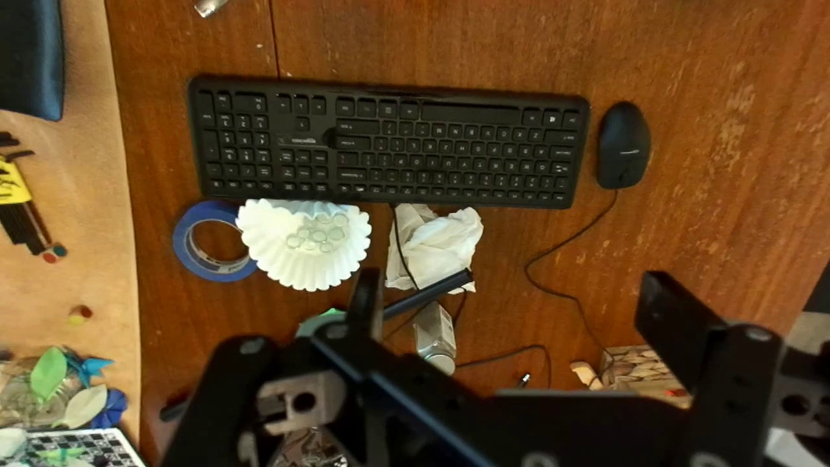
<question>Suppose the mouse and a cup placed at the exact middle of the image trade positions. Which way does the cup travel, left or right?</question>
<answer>right</answer>
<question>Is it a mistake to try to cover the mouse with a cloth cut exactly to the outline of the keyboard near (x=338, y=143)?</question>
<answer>no</answer>
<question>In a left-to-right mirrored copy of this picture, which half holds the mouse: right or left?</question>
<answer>left</answer>
